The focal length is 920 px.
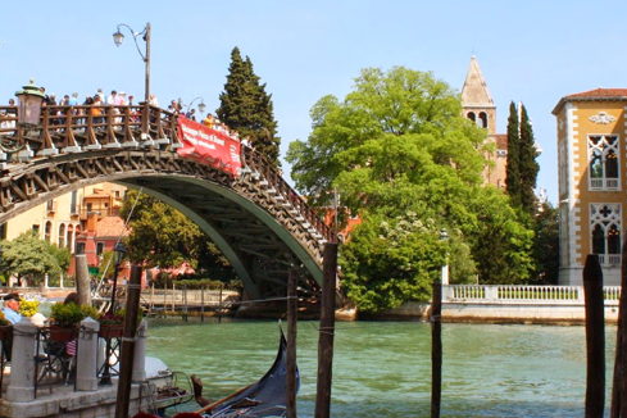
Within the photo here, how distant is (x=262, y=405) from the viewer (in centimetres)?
940

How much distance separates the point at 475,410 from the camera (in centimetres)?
1230

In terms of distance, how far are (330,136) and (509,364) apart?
56.7ft

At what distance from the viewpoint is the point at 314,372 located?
16.1 metres

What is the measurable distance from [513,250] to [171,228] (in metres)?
13.0

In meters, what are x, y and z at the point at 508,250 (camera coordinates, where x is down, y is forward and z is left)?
(1.48, 33.22, -6.97)

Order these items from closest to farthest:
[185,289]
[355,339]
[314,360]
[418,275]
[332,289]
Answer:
[332,289] → [314,360] → [355,339] → [418,275] → [185,289]

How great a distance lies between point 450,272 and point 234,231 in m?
7.48

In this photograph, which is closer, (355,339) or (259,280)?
(355,339)

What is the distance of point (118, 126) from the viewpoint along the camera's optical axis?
65.6 ft

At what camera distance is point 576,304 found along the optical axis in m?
29.7

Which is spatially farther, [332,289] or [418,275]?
[418,275]

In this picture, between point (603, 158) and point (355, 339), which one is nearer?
point (355, 339)

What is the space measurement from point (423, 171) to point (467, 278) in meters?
4.04

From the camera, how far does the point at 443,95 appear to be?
34.3 m

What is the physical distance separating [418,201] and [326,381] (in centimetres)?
2395

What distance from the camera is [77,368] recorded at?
25.2 feet

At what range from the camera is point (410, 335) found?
2482 cm

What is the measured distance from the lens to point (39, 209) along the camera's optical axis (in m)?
56.2

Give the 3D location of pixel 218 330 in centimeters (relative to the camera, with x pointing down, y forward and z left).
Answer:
(356, 2700, 279)

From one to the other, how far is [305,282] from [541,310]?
26.6ft

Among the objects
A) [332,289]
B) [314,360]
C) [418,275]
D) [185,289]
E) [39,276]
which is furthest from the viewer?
[39,276]

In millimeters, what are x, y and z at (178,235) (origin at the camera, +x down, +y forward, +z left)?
(1027, 35678, 5265)
